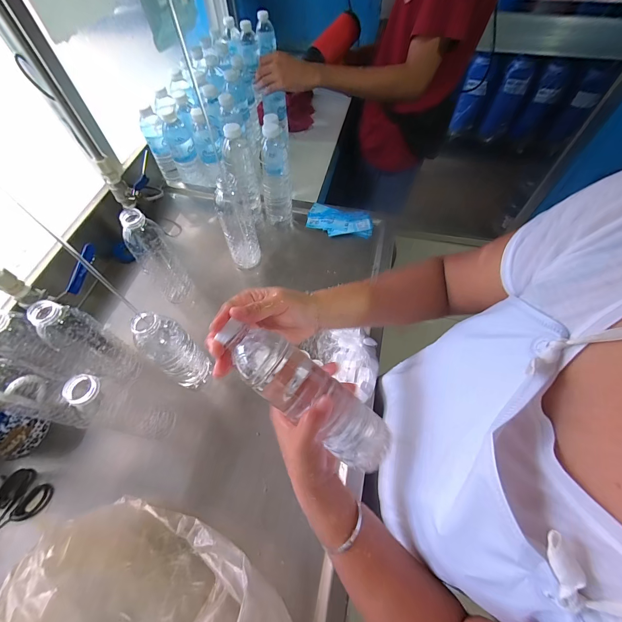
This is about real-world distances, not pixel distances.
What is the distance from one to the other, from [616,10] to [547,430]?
1619 mm

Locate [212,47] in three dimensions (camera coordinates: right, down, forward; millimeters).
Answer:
(-274, -736, 846)

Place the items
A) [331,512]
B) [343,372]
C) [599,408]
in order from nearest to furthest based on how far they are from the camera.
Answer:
[599,408]
[331,512]
[343,372]

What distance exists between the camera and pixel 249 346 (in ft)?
0.965

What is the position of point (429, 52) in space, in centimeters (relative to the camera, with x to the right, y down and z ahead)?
(25.4, -55.3, 64.8)

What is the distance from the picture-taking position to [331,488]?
0.311 m

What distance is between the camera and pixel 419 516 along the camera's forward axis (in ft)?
0.938

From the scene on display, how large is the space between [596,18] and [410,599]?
172.8 centimetres

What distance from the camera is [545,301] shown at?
0.771ft

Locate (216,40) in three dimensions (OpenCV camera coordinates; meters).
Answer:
(-0.273, -0.779, 0.870)

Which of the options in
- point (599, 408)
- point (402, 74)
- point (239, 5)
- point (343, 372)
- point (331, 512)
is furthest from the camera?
point (239, 5)

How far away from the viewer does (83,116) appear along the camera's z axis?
0.592m

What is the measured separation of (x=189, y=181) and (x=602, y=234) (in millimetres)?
823

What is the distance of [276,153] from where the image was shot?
597 mm

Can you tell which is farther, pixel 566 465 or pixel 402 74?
pixel 402 74

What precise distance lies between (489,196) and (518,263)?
1745mm

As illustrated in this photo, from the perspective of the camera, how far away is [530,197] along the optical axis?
5.424 ft

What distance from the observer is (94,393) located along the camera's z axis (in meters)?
0.327

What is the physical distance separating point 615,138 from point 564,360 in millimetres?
1778

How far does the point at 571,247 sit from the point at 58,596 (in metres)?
0.586

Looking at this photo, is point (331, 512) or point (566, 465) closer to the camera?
point (566, 465)

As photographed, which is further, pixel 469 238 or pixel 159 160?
pixel 469 238

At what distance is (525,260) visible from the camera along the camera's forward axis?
0.276 m
